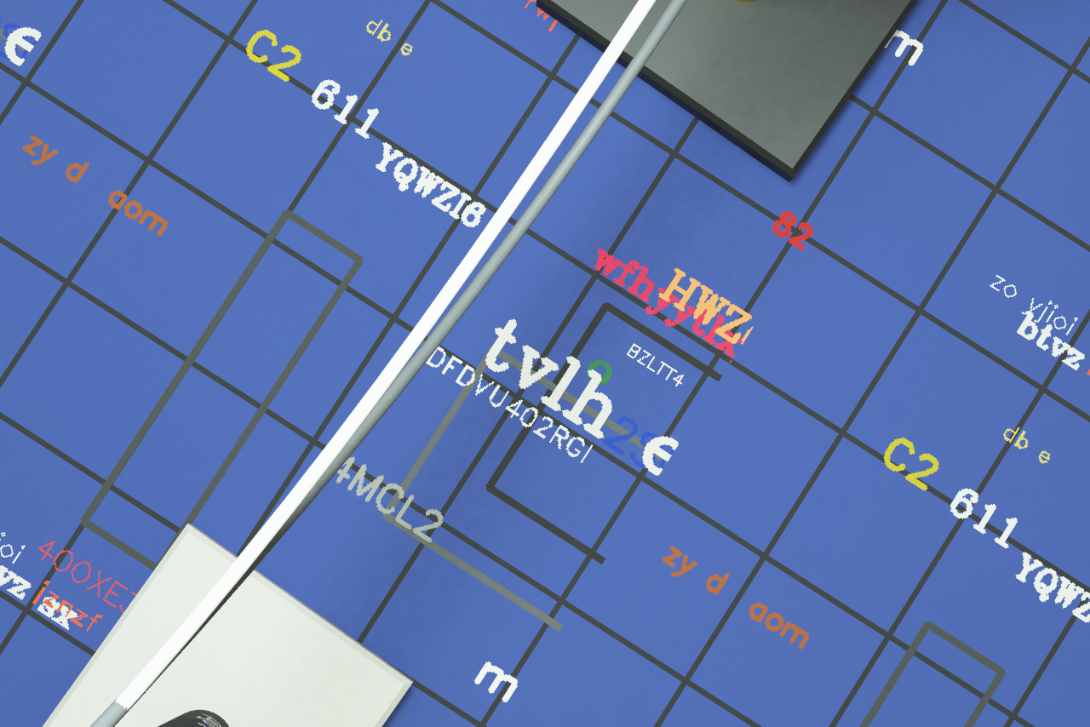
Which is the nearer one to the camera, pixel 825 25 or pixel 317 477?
pixel 317 477

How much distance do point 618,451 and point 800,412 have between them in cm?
6.4

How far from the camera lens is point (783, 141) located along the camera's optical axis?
33.51 inches

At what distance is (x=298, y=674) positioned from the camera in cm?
83.2

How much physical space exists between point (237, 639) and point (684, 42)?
0.252 m

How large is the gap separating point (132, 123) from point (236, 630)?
0.584 feet

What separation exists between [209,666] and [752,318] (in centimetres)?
21.9

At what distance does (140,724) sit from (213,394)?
0.374ft

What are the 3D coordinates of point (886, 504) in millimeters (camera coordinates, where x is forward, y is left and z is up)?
(857, -117, -48)

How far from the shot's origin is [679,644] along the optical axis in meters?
0.851

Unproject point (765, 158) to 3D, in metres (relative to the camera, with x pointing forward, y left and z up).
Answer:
(0.853, -0.075, 0.070)

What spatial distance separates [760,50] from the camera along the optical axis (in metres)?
0.854

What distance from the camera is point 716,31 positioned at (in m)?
0.854

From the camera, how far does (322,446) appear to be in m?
0.854

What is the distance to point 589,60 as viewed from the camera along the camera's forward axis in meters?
0.867

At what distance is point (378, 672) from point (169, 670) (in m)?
0.069

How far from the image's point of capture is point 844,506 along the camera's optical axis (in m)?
0.857

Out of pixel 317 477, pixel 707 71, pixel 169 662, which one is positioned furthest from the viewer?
pixel 707 71

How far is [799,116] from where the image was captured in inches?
33.55

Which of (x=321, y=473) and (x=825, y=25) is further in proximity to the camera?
(x=825, y=25)

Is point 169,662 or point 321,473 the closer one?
point 169,662

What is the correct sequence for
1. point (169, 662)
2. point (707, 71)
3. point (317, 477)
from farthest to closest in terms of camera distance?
point (707, 71), point (317, 477), point (169, 662)

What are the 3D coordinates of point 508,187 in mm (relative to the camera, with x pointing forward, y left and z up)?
(863, 12, 61)
